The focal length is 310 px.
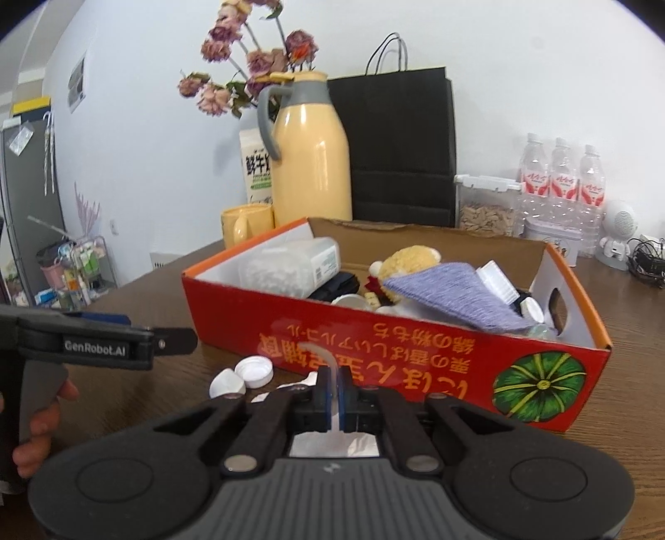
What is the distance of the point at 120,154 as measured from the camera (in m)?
1.057

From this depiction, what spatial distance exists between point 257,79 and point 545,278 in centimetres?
56.4

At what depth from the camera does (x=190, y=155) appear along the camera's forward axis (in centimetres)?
87.5

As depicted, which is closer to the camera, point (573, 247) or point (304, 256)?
point (304, 256)

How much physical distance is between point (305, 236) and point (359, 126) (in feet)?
0.929

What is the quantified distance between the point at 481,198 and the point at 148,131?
1.183 meters

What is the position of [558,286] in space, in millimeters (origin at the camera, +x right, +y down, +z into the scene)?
(212, -13, 234)

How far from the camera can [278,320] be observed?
0.212 m

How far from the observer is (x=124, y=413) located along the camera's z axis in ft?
0.632

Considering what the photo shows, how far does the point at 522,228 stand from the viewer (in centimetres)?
46.9

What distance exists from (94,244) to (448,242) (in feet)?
6.037

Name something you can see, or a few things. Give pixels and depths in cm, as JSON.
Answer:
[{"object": "purple cloth", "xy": [453, 295], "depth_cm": 17.7}, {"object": "red cardboard box", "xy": [416, 349], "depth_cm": 17.3}, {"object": "seed jar", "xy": [486, 208], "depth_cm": 45.5}]

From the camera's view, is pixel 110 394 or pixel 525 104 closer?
pixel 110 394

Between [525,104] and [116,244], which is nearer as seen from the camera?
[525,104]

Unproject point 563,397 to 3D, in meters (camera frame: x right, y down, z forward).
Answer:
(0.138, 0.059, 0.141)

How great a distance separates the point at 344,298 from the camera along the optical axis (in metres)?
0.259

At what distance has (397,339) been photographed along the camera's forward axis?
0.577 feet

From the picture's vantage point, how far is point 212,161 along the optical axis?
2.773 ft
